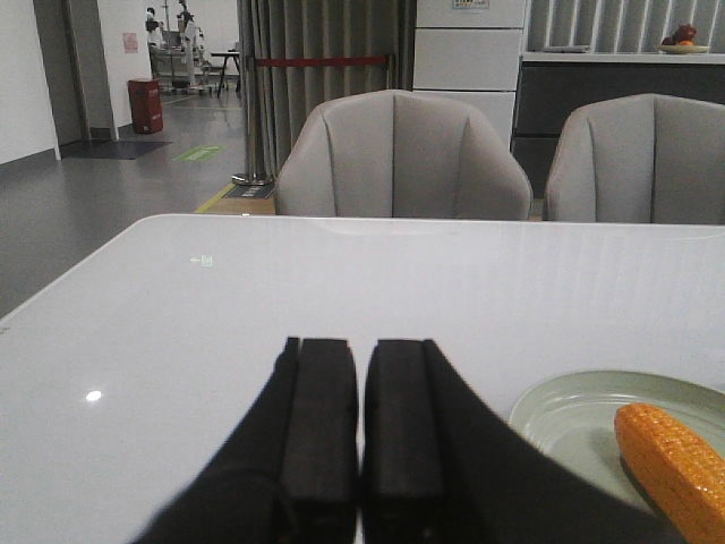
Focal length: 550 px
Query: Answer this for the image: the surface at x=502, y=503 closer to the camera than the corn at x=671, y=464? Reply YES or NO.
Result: YES
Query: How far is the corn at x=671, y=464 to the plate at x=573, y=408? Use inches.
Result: 3.9 inches
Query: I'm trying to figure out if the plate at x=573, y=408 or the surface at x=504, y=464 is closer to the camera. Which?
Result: the surface at x=504, y=464
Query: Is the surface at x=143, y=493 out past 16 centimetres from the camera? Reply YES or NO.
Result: YES
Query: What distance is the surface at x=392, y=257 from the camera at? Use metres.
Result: 0.744 metres
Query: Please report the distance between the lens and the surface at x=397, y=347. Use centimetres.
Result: 10.7 centimetres
